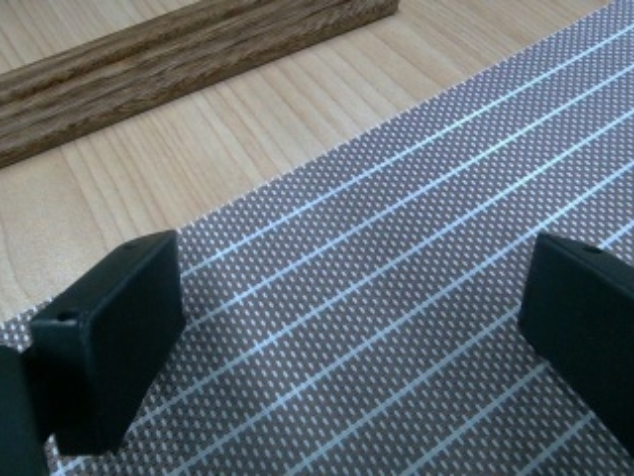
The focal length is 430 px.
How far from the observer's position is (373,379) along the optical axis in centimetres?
9.4

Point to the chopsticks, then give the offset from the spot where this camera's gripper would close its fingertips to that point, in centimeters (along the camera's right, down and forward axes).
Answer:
[117,80], offset (-6.8, -5.7, 1.8)

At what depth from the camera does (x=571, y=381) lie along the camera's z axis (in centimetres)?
7.6

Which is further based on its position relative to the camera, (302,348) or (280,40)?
(280,40)

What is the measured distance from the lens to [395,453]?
0.287ft

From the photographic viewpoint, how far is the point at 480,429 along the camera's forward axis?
0.294 feet

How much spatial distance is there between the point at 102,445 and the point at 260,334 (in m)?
0.041

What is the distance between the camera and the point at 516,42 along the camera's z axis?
5.78 inches

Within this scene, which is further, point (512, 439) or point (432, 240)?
point (432, 240)

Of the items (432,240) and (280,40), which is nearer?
(432,240)

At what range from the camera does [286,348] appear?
9.7cm

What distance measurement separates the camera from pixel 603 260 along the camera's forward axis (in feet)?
0.240

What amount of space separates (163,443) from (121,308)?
38mm

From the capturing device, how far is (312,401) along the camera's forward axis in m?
0.092

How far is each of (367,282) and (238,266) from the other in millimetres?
32

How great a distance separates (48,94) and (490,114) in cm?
13.4

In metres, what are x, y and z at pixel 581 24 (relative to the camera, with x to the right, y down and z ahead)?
(0.092, -0.074, 0.151)

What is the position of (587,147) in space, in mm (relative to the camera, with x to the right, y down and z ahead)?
(78, -26, 125)
